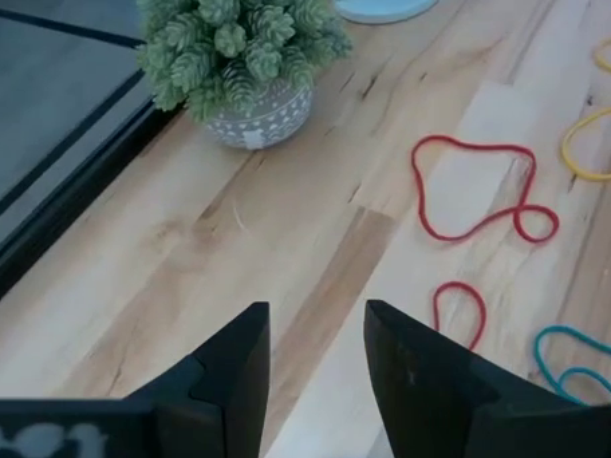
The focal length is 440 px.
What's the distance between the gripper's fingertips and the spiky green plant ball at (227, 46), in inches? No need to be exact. 8 inches
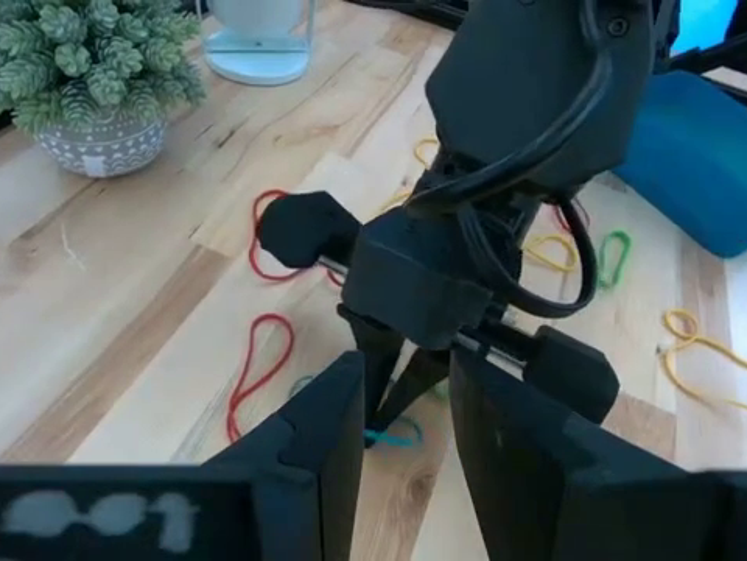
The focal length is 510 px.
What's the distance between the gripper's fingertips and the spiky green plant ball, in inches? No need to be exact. 12 inches
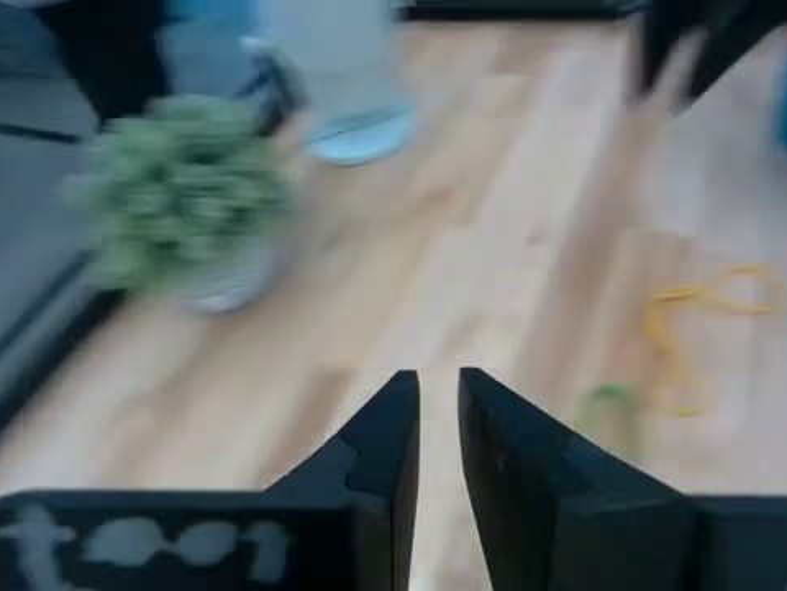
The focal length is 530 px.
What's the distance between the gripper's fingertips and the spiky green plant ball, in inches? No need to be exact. 11 inches
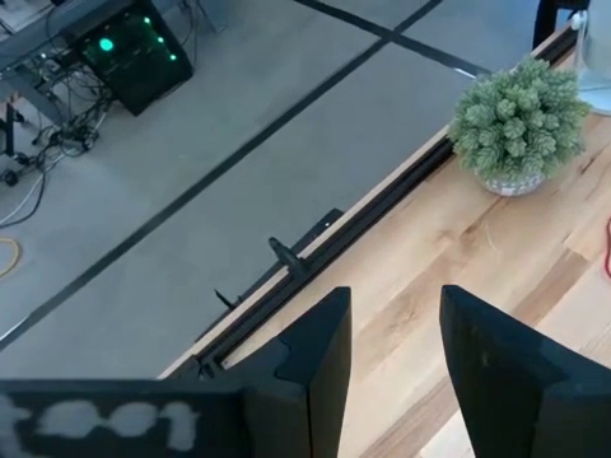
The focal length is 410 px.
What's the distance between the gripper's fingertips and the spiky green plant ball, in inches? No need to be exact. 14 inches
